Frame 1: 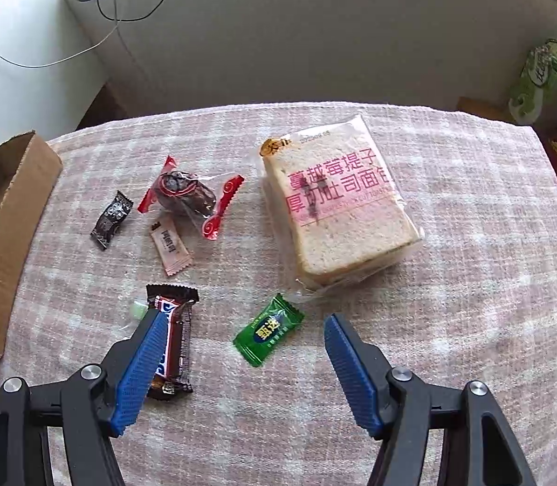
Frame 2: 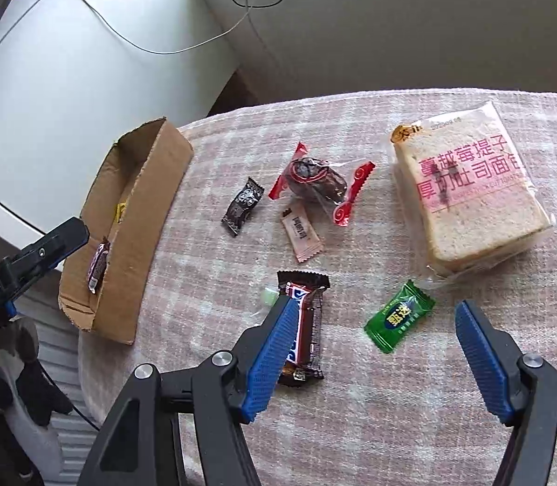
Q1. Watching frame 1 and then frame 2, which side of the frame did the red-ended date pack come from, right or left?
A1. left

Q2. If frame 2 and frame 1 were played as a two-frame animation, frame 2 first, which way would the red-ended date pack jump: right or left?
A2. left

